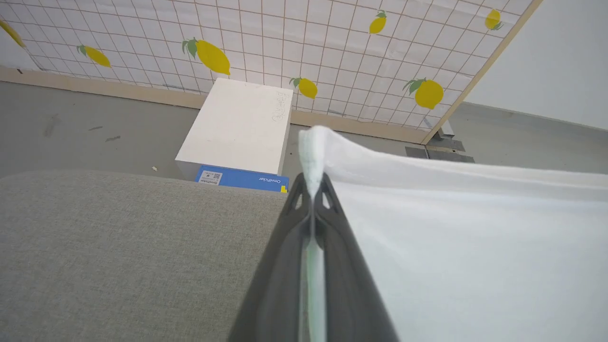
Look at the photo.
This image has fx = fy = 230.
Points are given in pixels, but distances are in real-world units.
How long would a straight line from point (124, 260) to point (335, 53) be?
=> Around 58.2 cm
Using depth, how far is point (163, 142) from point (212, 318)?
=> Around 67.4 cm
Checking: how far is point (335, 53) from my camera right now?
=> Around 58.9 cm
